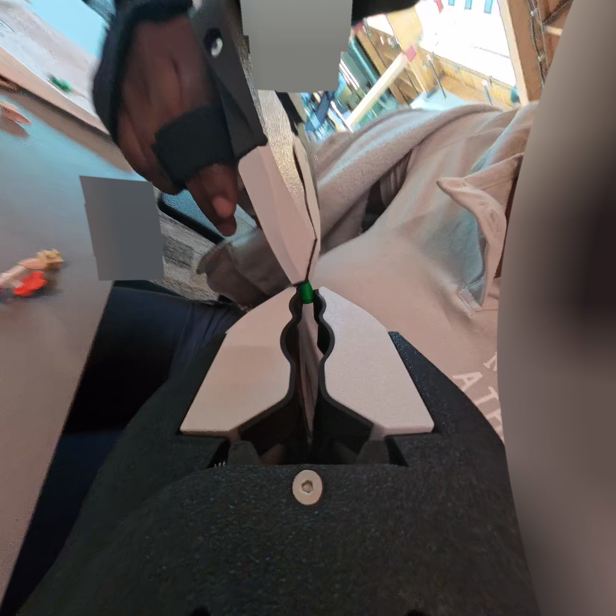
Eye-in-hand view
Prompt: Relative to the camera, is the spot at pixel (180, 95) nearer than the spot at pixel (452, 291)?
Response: Yes.

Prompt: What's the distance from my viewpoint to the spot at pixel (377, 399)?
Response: Around 7 cm.

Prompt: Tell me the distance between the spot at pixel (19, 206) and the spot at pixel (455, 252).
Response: Around 29 cm.

